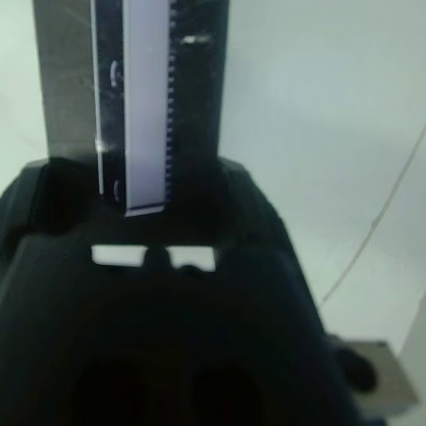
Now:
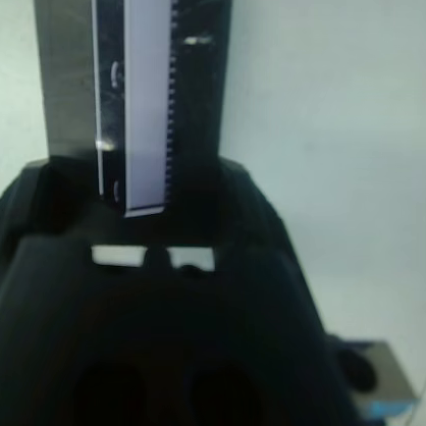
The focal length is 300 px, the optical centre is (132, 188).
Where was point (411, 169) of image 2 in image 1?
[402, 12]
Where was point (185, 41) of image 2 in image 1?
moved
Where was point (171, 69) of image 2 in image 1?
moved
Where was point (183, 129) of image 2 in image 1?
moved
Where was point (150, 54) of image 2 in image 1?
moved
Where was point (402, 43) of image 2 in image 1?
out of view
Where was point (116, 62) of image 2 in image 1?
moved
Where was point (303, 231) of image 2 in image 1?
[317, 40]
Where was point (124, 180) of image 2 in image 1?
moved
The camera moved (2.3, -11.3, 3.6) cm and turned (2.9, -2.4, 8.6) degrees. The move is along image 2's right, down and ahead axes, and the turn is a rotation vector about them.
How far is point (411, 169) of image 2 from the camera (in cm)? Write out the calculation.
In image 1: (402, 12)
Lens distortion: too large to triangulate
Estimated depth ≈ 14.0 cm
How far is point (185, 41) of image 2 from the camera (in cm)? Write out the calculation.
In image 1: it moved, so can't triangulate
Estimated depth ≈ 8.4 cm
